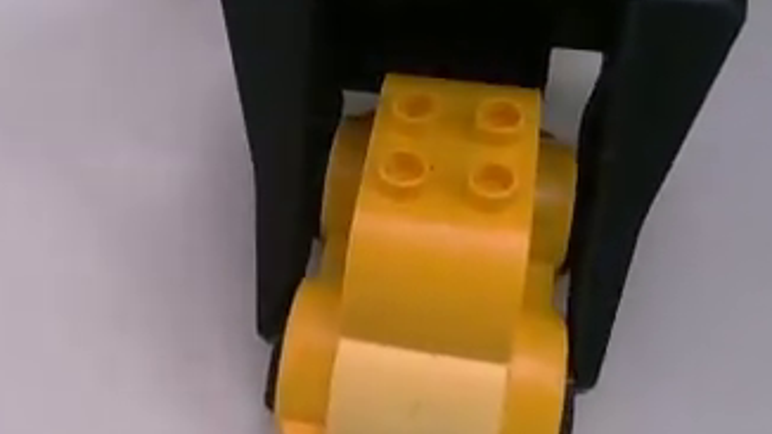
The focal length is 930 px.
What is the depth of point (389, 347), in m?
0.175
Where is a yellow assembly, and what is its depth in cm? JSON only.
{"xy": [425, 359], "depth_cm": 17.3}
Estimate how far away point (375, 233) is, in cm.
16.8
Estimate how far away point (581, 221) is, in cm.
18.3
